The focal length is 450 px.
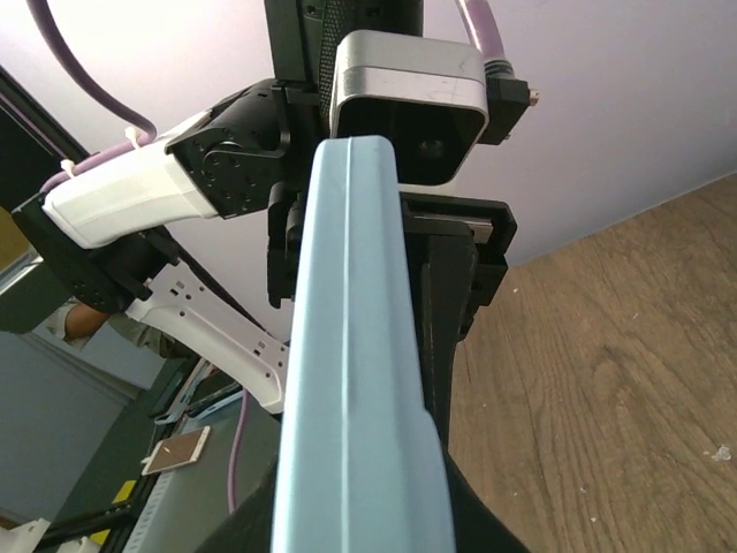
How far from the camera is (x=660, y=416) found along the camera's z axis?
41.1cm

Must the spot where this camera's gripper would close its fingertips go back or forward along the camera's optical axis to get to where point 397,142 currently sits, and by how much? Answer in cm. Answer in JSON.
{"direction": "forward", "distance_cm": 4.1}

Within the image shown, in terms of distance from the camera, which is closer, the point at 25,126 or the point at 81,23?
the point at 81,23

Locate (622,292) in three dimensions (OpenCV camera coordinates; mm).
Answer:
(307, 19, 535)

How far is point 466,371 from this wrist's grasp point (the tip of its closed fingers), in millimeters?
517

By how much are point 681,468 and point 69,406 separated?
139.07 inches

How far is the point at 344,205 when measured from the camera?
0.099m

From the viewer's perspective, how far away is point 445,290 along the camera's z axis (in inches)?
6.19

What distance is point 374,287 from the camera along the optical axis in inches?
3.35

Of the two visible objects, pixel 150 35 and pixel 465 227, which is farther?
pixel 150 35

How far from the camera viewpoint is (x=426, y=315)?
0.151 meters

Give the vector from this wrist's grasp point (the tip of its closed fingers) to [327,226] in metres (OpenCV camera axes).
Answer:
(-0.010, -0.045, 0.001)

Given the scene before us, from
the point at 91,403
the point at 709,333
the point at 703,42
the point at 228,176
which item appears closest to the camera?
the point at 228,176

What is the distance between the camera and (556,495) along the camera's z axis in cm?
41.3

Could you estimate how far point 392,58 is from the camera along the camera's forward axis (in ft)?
0.400

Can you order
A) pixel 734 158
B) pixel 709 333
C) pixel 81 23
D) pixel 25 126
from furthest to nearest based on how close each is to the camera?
pixel 25 126 > pixel 734 158 > pixel 81 23 > pixel 709 333

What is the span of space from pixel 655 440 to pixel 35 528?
1082 millimetres

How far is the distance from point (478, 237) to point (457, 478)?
12.7cm

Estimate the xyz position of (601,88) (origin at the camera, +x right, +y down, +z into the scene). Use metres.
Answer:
(0.313, -0.250, 0.592)

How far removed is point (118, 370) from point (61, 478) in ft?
2.407

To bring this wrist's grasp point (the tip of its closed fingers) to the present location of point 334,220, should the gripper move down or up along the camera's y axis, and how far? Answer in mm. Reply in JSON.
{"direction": "up", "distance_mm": 46}

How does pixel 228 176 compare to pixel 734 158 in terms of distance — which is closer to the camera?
pixel 228 176

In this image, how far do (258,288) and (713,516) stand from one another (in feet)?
2.327

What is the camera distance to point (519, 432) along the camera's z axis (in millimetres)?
481

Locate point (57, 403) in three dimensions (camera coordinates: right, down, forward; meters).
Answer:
(-2.049, 0.844, 2.944)

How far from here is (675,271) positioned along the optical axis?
0.513m

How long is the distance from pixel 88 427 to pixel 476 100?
11.968 feet
